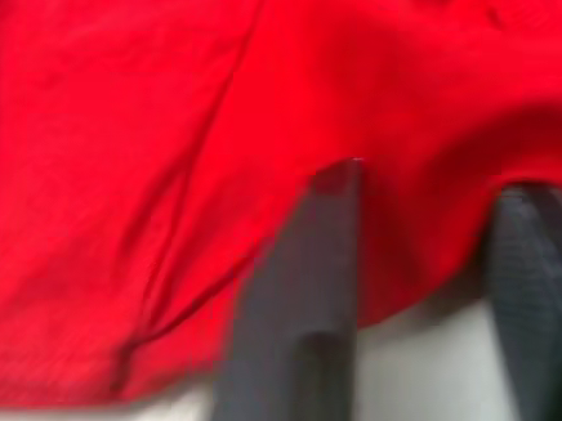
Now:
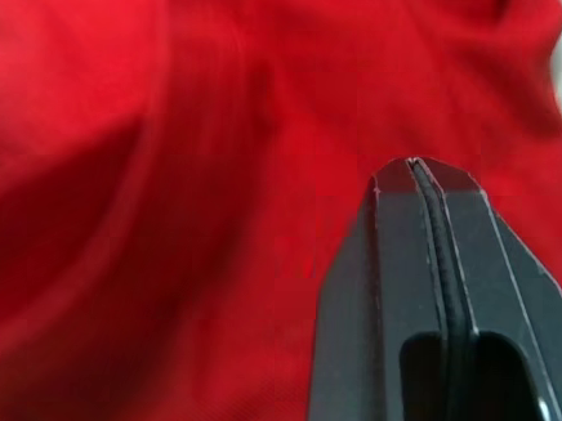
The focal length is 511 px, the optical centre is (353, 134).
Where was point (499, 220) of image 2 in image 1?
on the gripper
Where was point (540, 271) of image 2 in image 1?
on the gripper
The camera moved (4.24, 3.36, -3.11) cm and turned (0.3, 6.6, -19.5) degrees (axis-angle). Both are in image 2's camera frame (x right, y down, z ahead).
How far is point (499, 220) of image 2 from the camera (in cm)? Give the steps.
In image 1: it moves with the camera, so can't triangulate
Depth by eye ~ 6.9 cm
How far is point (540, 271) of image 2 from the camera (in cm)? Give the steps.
In image 1: it moves with the camera, so can't triangulate
Depth by eye ~ 6.4 cm
